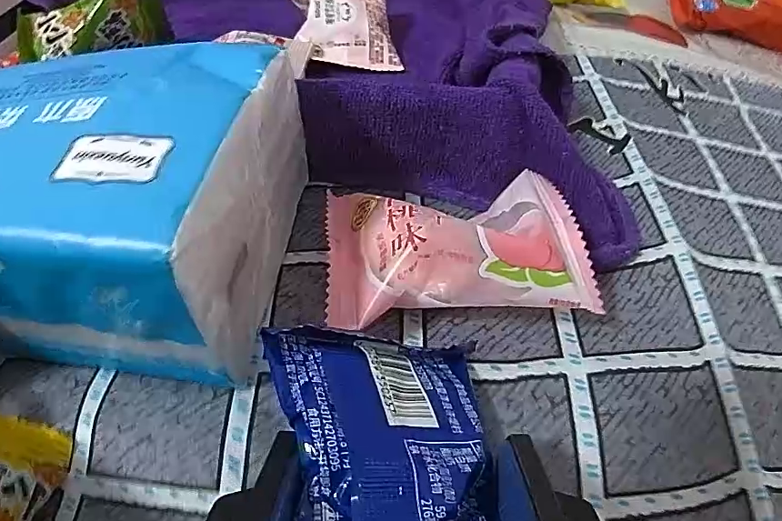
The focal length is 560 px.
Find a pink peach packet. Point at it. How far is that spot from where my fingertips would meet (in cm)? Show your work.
Where the fingertips would meet: pixel (408, 461), depth ≈ 12.9 cm
Pink peach packet: pixel (456, 259), depth ≈ 14.0 cm
Ahead = object depth - fingertip depth = 14.0 - 12.9 = 1.1 cm
Right of the fingertips ≈ 1.2 cm
Down from the fingertips ≈ -4.8 cm
Straight-line distance = sqrt(ahead^2 + right^2 + down^2) = sqrt(1.1^2 + 1.2^2 + (-4.8)^2) = 5.1 cm
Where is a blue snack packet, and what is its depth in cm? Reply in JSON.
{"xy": [383, 461], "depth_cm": 10.8}
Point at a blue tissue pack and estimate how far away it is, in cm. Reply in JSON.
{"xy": [65, 195], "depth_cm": 10.1}
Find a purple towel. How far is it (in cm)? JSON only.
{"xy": [439, 96], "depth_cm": 16.3}
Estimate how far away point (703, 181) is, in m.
0.195
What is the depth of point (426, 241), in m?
0.142
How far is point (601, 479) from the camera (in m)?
0.122
